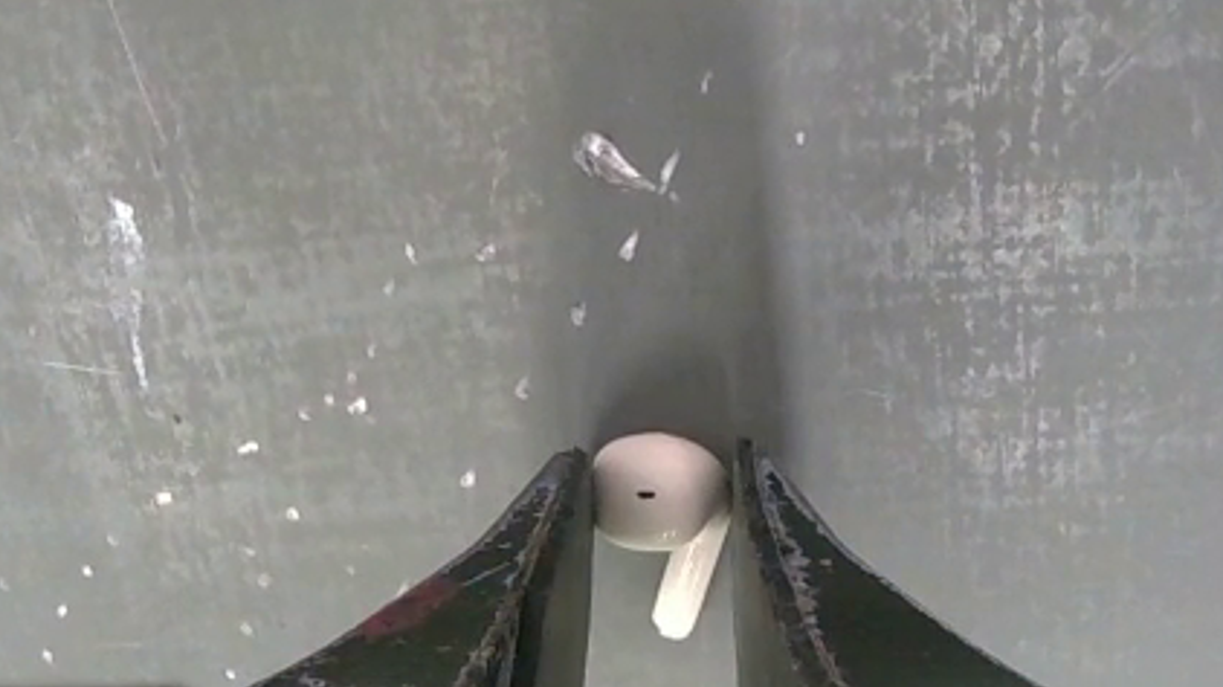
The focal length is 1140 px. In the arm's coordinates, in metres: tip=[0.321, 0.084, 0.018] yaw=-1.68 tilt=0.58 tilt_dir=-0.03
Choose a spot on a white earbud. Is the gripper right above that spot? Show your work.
White earbud: at (665, 500)
Spot straight below the gripper: (663, 473)
Gap right in the image ≈ 0.000 m
Gap up in the image ≈ -0.002 m
Image right, in the arm's axes = (cos(yaw), sin(yaw)) = (cos(-1.68), sin(-1.68)) = (-0.109, -0.994)
Image up, in the arm's axes = (-sin(yaw), cos(yaw)) = (0.994, -0.109)
Move = gap right * image right + gap up * image up = 0.000 * (-0.109, -0.994) + (-0.002) * (0.994, -0.109) = (-0.002, 0.000) m
Target = tip + move = (0.321, 0.084) + (-0.002, 0.000) = (0.319, 0.084) m
Length of the move = sqrt((-0.002)^2 + 0.000^2) = 0.002 m
Lined up (within 0.02 m)? 0.002 < 0.02, so yes
